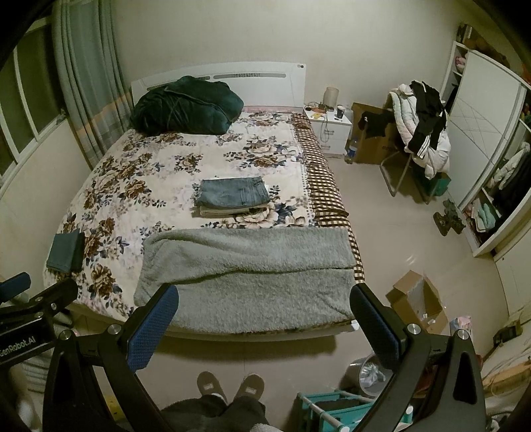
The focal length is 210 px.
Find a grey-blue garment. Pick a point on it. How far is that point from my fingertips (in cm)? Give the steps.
Where the fingertips would meet: pixel (264, 281), depth: about 12.9 cm
Grey-blue garment: pixel (240, 192), depth: about 89.5 cm
Ahead = object depth - fingertip depth = 89.5 - 12.9 = 76.6 cm
Right of the fingertips: about -9.7 cm
Down from the fingertips: about -17.8 cm
Total distance = sqrt(ahead^2 + right^2 + down^2) = sqrt(76.6^2 + (-9.7)^2 + (-17.8)^2) = 79.2 cm
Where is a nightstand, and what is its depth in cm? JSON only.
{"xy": [332, 132], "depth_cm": 172.7}
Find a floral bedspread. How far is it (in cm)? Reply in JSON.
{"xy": [141, 191], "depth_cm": 99.5}
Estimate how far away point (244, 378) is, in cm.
85.6
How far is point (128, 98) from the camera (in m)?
1.525
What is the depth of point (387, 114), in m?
1.531
